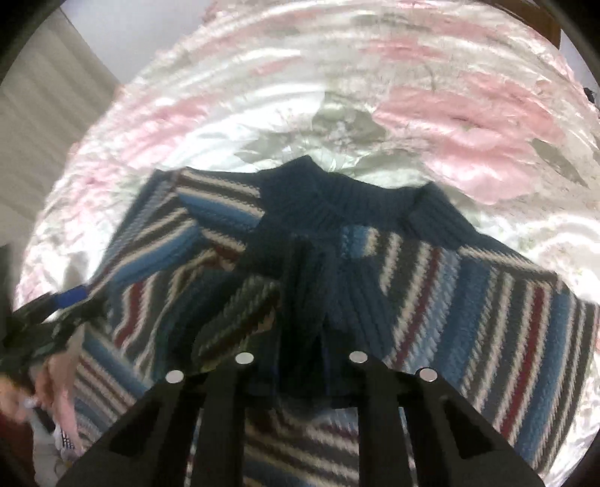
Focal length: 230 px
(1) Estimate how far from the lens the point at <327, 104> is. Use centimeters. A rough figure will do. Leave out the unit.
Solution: 24
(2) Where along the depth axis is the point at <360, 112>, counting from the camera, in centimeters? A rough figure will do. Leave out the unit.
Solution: 23
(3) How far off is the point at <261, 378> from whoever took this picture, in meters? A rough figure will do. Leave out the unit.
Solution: 0.07
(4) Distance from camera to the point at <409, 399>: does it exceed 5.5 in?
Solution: no
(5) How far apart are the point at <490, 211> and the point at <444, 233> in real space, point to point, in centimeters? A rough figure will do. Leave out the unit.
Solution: 7
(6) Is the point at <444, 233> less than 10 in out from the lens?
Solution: yes
